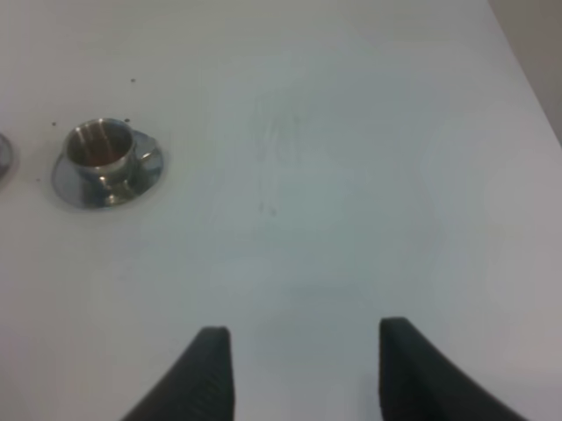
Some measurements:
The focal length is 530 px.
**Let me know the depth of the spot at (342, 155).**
Roughly 0.511 m

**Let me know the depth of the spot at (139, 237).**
Roughly 0.450 m

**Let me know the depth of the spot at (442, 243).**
Roughly 0.452 m

